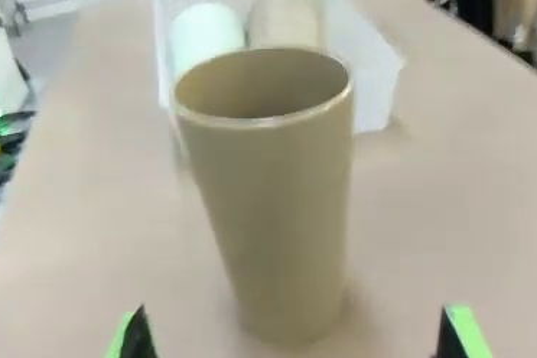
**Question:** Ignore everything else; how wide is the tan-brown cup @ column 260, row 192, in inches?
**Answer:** Around 2.8 in, I'd say.

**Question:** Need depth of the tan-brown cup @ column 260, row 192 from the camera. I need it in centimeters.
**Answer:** 22.8 cm, roughly.

